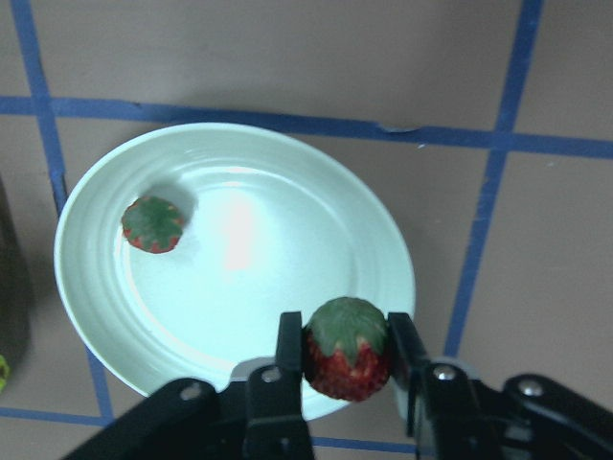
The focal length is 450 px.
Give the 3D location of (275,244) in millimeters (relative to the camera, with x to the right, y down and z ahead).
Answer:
(-22, 9, 254)

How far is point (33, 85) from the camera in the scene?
226mm

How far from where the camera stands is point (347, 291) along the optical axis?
0.26m

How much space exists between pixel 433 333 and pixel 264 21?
0.677 feet

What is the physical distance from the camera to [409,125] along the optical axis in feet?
0.75

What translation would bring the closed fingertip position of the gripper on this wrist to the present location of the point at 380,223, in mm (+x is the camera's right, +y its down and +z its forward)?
(23, -41, 70)

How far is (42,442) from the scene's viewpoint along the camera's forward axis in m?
0.35

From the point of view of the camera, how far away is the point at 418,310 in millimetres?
279

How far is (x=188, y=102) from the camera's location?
8.91 inches

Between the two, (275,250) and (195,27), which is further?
(275,250)

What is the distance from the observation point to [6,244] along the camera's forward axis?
26.8 cm

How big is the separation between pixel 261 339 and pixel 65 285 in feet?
0.38

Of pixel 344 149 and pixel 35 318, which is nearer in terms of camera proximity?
pixel 344 149

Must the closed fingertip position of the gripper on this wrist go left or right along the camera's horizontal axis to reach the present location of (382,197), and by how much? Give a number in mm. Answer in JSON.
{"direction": "right", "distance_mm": 26}

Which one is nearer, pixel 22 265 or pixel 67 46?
pixel 67 46

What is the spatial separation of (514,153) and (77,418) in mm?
350

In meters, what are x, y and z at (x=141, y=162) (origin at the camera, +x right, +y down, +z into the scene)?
(-0.086, -0.033, 0.223)

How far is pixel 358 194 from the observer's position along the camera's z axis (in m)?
0.22

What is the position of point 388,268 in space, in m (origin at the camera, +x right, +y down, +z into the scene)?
(0.041, 0.022, 0.246)

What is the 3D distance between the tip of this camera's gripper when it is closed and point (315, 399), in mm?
146

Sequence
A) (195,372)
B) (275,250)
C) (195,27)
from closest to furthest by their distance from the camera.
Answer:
(195,27) → (275,250) → (195,372)

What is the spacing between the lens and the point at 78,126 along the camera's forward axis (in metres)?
0.23

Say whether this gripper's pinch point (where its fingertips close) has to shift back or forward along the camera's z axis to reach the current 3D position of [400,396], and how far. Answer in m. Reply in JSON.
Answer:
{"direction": "back", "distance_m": 0.024}

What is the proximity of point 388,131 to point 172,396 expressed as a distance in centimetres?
17.0

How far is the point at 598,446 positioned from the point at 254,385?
71 millimetres

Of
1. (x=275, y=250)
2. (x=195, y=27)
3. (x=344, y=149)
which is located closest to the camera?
(x=195, y=27)

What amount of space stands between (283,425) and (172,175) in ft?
0.58
